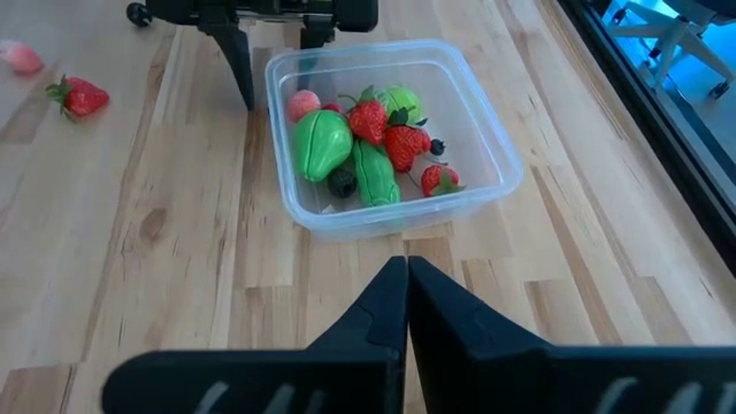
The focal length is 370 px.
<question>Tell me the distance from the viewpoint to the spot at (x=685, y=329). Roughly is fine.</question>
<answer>29 cm</answer>
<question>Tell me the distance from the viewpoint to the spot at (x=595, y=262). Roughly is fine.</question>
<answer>31 cm</answer>
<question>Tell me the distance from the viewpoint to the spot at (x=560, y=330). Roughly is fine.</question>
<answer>28 cm</answer>
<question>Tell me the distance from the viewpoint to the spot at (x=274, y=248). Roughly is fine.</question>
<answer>29 cm</answer>
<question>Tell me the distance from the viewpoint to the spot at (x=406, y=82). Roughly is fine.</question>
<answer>35 cm</answer>
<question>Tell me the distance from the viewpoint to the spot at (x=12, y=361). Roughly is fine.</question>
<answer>24 cm</answer>
